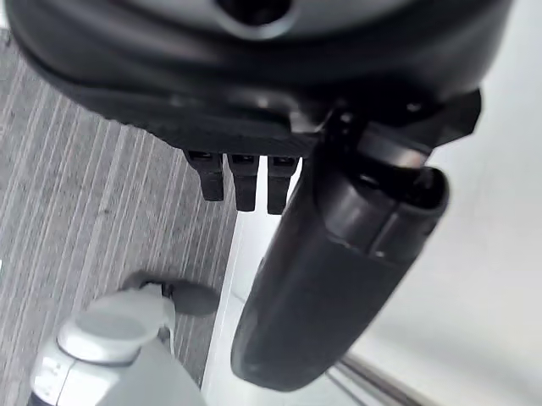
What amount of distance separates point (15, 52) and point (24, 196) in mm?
339

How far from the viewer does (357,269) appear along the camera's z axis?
0.202 feet

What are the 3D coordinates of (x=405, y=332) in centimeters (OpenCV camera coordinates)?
(8.9, 8.9, 18.8)

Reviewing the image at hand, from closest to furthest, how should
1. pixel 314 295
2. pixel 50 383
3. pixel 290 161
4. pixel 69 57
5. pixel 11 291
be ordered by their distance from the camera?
pixel 69 57, pixel 314 295, pixel 290 161, pixel 50 383, pixel 11 291

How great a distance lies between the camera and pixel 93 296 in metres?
0.575

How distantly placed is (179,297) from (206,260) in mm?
108

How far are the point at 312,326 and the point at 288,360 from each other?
0.020 meters

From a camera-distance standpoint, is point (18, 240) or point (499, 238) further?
point (18, 240)

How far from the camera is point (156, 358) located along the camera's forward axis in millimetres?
294

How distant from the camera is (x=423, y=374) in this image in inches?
6.78

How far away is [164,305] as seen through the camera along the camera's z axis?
0.412m

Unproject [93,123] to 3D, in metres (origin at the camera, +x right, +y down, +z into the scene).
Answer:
(-0.452, -0.212, 0.617)

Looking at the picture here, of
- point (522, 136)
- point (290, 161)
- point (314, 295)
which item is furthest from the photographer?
point (522, 136)

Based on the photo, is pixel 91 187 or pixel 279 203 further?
pixel 91 187

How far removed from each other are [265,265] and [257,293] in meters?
0.011

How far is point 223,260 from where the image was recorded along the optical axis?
2.240ft

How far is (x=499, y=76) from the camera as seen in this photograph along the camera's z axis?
158mm

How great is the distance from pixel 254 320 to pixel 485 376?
0.492 feet

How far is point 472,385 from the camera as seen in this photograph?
14.9 cm

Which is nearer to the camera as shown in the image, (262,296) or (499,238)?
(262,296)

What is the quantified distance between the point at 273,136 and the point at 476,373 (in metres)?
0.181

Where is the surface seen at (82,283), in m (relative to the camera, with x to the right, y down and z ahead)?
(-0.444, 0.160, 0.571)

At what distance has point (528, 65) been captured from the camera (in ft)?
0.479
